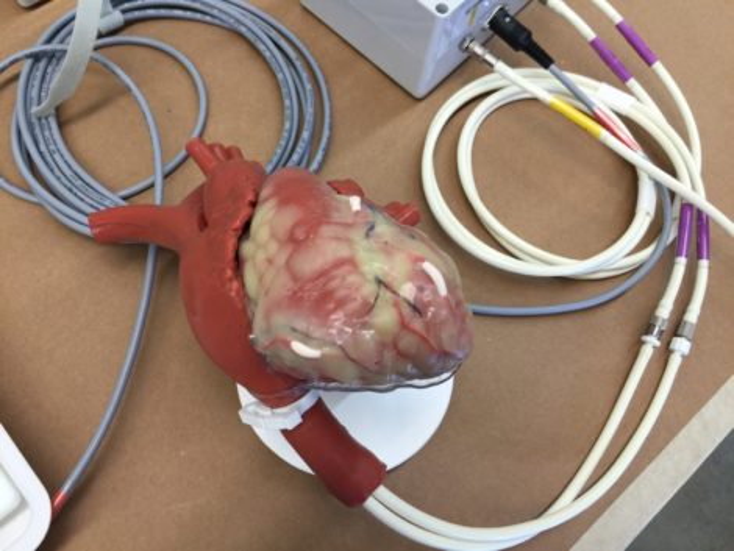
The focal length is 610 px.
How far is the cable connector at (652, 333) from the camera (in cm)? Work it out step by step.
Endpoints: (661, 316), (651, 346)
Real size ~ 1.8 cm
Size in the image = sqrt((661 - 651)**2 + (346 - 316)**2) = 32 px
Distance from the camera = focal length * real size / size in the image = 610 * 1.8 / 32 = 34.3 cm
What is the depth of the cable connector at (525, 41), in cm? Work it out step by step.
Endpoints: (492, 13), (551, 66)
Real size ~ 5.4 cm
Size in the image = sqrt((551 - 492)**2 + (66 - 13)**2) = 79 px
Distance from the camera = focal length * real size / size in the image = 610 * 5.4 / 79 = 41.7 cm
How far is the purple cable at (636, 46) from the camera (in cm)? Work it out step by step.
Endpoints: (619, 22), (654, 63)
Real size ~ 3.9 cm
Size in the image = sqrt((654 - 619)**2 + (63 - 22)**2) = 54 px
Distance from the camera = focal length * real size / size in the image = 610 * 3.9 / 54 = 44.1 cm
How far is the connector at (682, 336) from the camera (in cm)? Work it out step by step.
Endpoints: (689, 320), (677, 353)
Real size ~ 2.0 cm
Size in the image = sqrt((689 - 677)**2 + (353 - 320)**2) = 35 px
Distance from the camera = focal length * real size / size in the image = 610 * 2.0 / 35 = 34.9 cm
